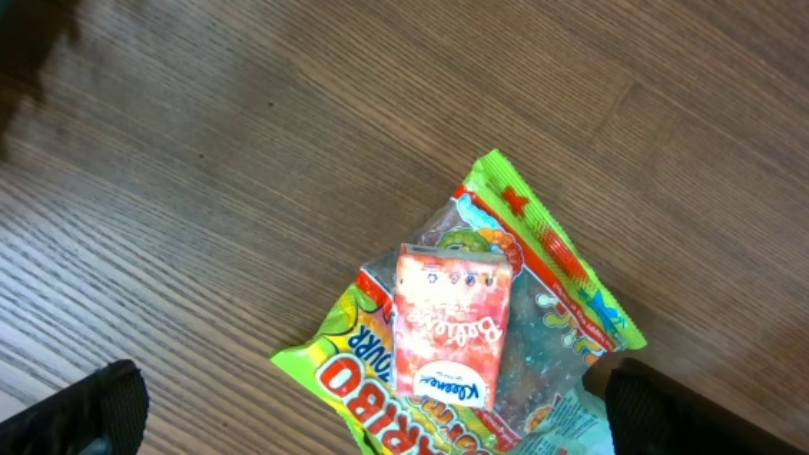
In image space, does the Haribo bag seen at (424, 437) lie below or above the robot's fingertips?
below
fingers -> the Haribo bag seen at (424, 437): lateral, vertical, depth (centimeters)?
2.5 cm to the right, 14.2 cm down and 10.2 cm forward
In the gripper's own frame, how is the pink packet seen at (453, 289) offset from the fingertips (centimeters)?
3.3 cm to the right, 4.7 cm down and 10.3 cm forward
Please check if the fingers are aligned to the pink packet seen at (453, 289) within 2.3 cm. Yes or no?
no
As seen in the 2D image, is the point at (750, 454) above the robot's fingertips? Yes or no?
no
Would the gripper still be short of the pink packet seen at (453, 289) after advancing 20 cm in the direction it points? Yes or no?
no
